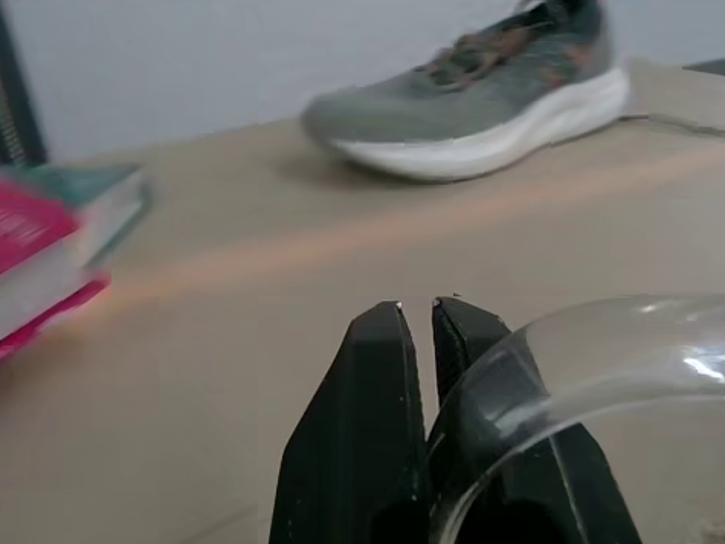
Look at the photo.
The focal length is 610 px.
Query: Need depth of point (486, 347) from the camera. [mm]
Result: 78 millimetres.
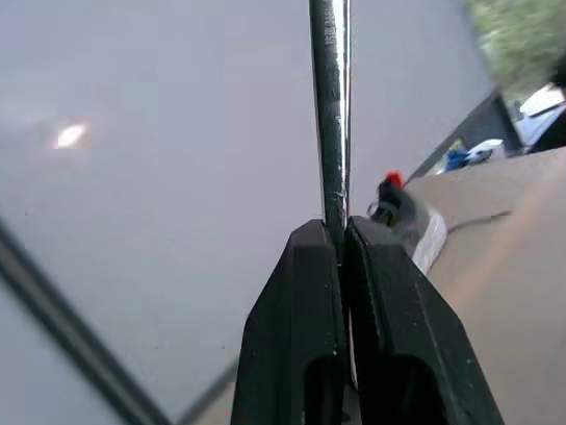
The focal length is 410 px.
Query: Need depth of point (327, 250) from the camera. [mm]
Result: 78 millimetres.
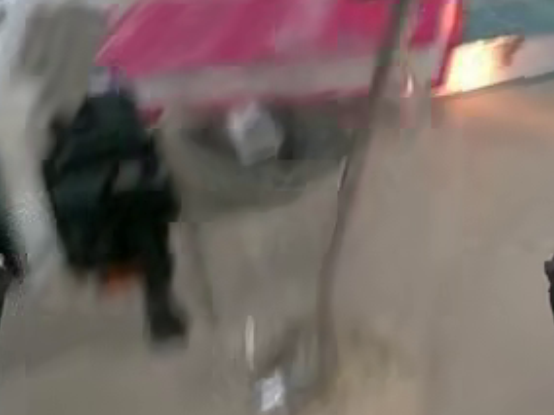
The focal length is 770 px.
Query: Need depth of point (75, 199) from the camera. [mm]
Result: 230 millimetres.
